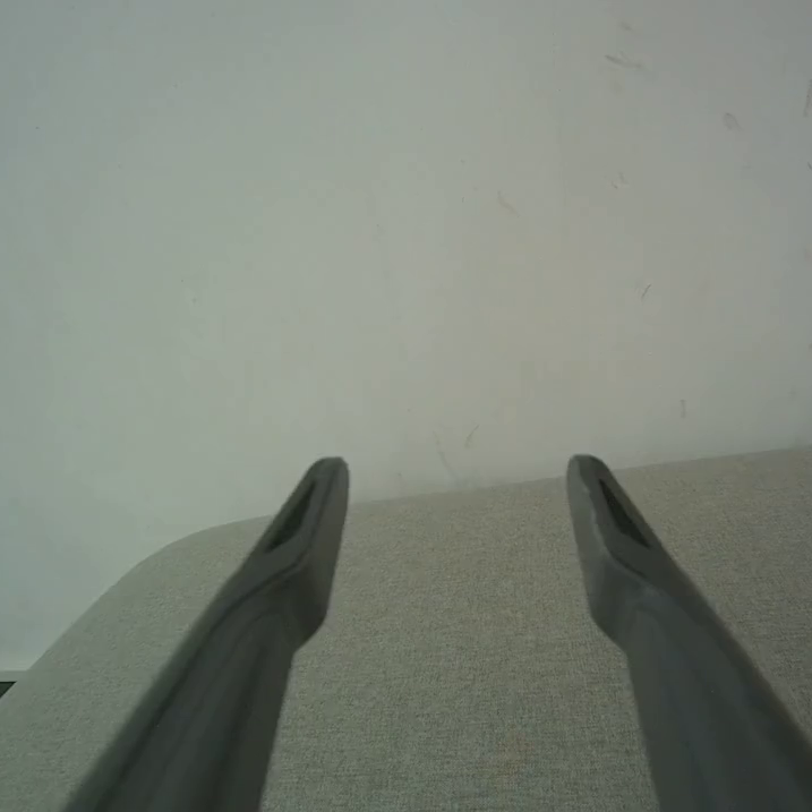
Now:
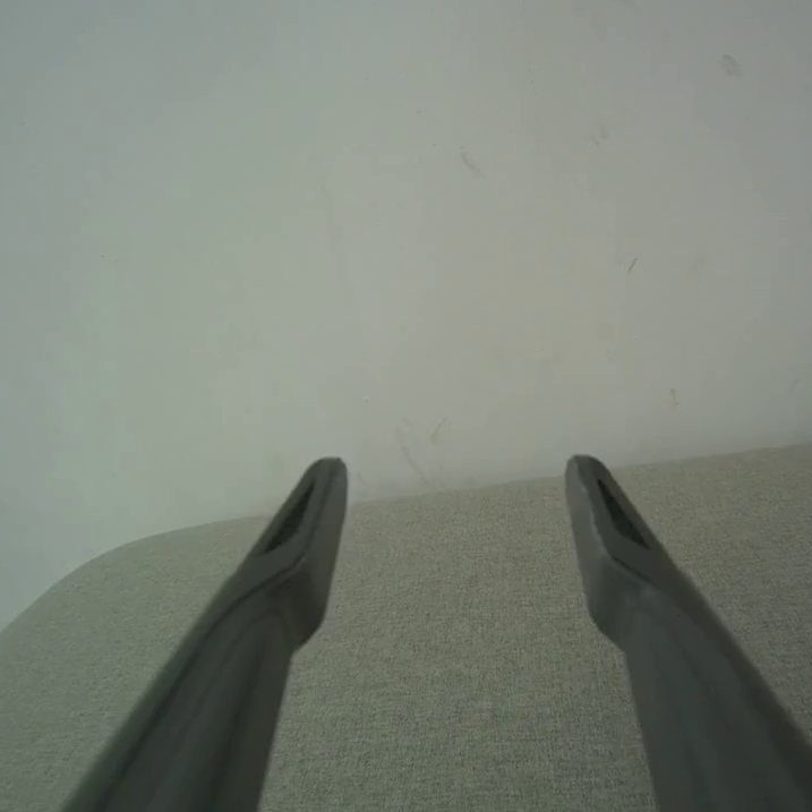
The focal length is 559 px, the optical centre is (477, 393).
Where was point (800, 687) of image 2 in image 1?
[780, 624]
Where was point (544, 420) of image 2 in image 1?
[567, 427]
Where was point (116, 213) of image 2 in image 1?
[197, 244]
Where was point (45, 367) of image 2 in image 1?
[126, 378]
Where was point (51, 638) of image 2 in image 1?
[149, 606]
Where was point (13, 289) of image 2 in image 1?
[101, 309]
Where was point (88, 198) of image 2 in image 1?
[174, 231]
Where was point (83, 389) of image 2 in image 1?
[158, 397]
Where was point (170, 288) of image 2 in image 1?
[241, 309]
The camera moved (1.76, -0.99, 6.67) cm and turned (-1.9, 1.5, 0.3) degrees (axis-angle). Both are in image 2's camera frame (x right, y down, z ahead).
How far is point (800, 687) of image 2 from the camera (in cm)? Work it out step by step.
In image 1: (780, 624)
Lens distortion: small
Without the rotation = (780, 624) rotated by (1.9, -1.5, -0.3) degrees = (759, 598)
Shift in y = 598 - 687 = -89 px
Pixels from centre = 598 - 393 = 205 px
Depth = (focal length × move down - pixels from centre × move ahead) / shift = (559 × (-0.99) - 205 × 6.67) / (-89) = (-553.41 - 1367.35) / (-89) = -1920.76 / (-89) = 21.6 cm
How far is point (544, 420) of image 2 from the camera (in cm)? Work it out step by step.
In image 1: (567, 427)
Lens distortion: small
Without the rotation = (567, 427) rotated by (1.9, -1.5, -0.3) degrees = (552, 408)
Shift in y = 408 - 420 = -12 px
Pixels from centre = 408 - 393 = 15 px
Depth = (focal length × move down - pixels from centre × move ahead) / shift = (559 × (-0.99) - 15 × 6.67) / (-12) = (-553.41 - 100.05) / (-12) = -653.46 / (-12) = 54.5 cm
